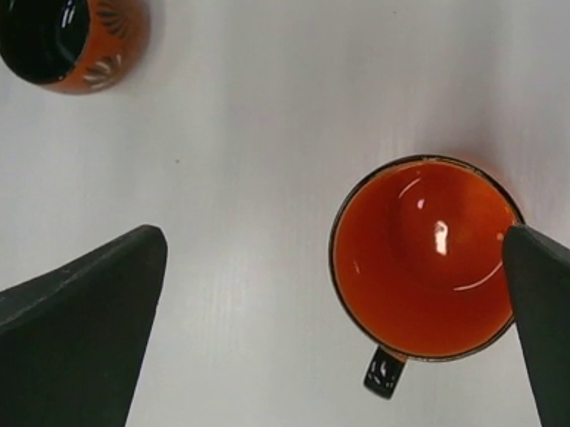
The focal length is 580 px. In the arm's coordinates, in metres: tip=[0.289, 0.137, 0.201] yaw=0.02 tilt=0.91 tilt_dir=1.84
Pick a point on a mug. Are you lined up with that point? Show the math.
Mug: at (69, 25)
Where the gripper would land if lowered vertically: (432, 193)
Gap right in the picture ≈ -0.235 m
Gap up in the picture ≈ 0.103 m
Picture right, in the arm's axes = (cos(yaw), sin(yaw)) = (cos(0.02), sin(0.02)) = (1.000, 0.020)
Picture up, in the arm's axes = (-sin(yaw), cos(yaw)) = (-0.020, 1.000)
Move = gap right * picture right + gap up * picture up = -0.235 * (1.000, 0.020) + 0.103 * (-0.020, 1.000) = (-0.237, 0.098) m
Goal = tip + move = (0.289, 0.137) + (-0.237, 0.098) = (0.052, 0.235) m
Length of the move = sqrt((-0.237)^2 + 0.098^2) = 0.256 m
Lined up (within 0.02 m)? 0.256 >= 0.02, so no
